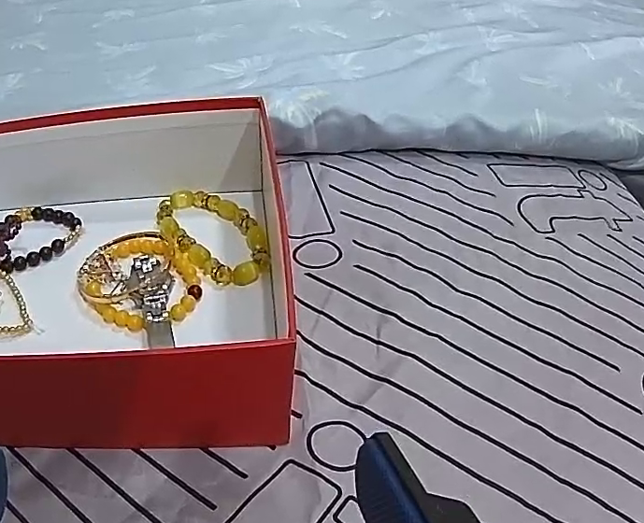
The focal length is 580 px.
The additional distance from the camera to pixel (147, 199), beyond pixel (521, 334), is 65 mm.
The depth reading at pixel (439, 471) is 225 mm.
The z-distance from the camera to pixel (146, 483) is 210 mm.
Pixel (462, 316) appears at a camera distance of 288 mm.
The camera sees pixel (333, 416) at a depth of 241 mm.
